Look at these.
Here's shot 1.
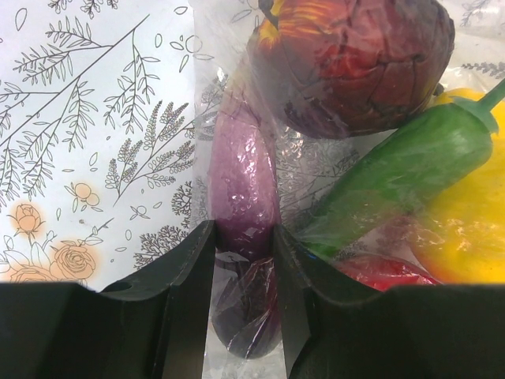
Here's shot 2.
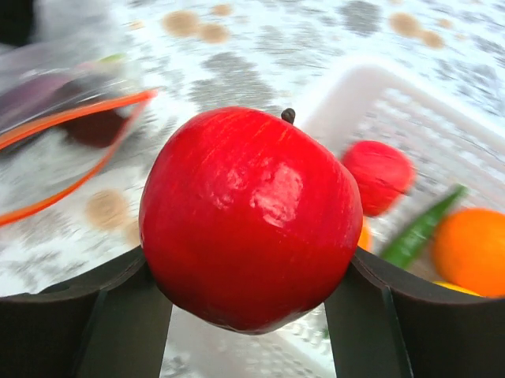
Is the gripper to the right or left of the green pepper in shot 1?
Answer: left
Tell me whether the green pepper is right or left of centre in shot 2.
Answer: right
